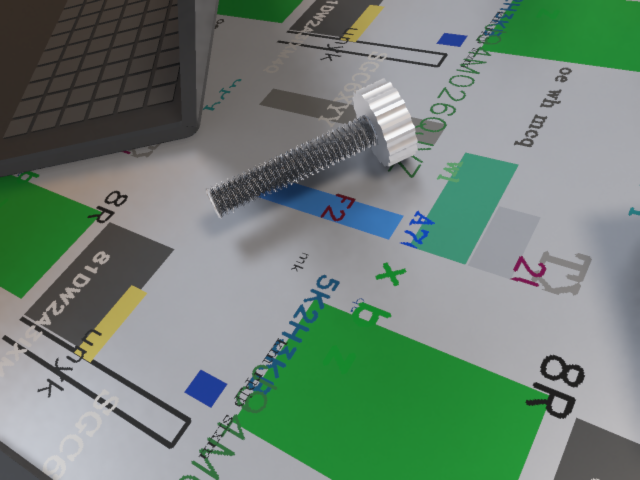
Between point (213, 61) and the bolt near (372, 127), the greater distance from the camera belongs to point (213, 61).
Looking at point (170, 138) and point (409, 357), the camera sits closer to point (409, 357).
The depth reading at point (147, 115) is 337 millimeters.
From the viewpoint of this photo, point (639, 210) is 235 millimeters away.
